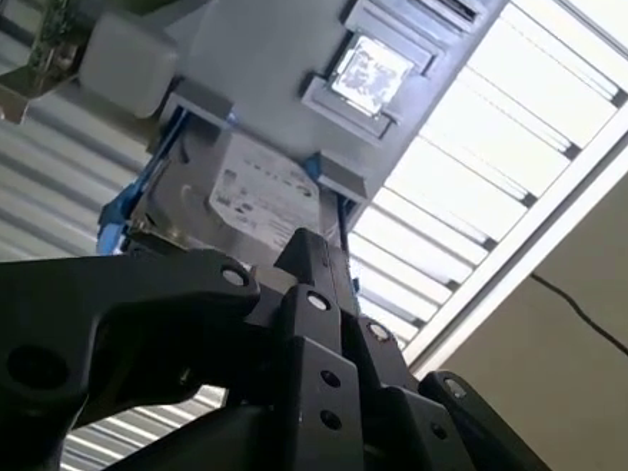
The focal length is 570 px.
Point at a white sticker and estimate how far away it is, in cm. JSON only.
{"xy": [263, 196], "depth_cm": 28.9}
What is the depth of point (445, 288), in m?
0.415
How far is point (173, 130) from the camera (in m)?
0.298
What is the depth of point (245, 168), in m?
0.302
